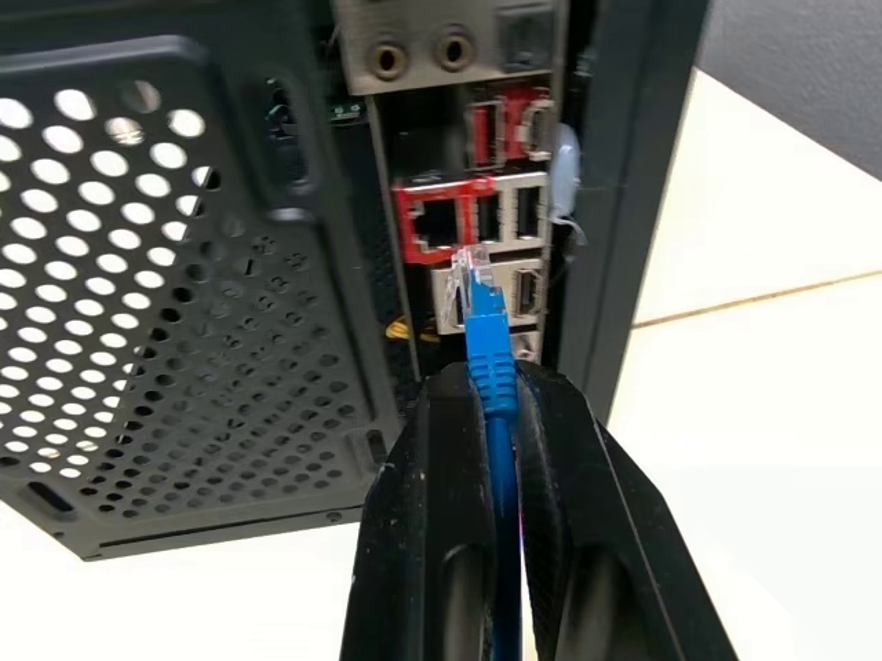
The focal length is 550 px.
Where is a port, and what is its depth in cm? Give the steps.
Pixel: (528, 196)
Opposite edges: (529, 187), (529, 237)
Size in the image = 237 - 187 = 50 px
True size ≈ 1.2 cm
Distance = focal length * true size / size in the image = 550 * 1.2 / 50 = 13.2 cm
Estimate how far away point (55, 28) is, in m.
0.086
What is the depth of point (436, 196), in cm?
12.0
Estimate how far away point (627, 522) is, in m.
0.061
